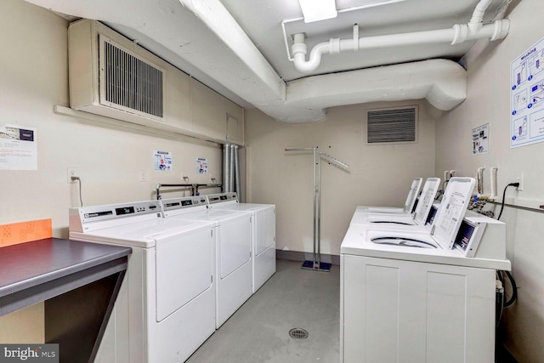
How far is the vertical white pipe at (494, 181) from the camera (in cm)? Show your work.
Edge pixels: (493, 166), (493, 199)
Physical span ≈ 24.1 cm
Span in pixels = 199 - 166 = 33 px
Focal length ≈ 240 px
Distance = focal length × physical span / span in pixels = 240 × 24.1 / 33 = 175.3 cm
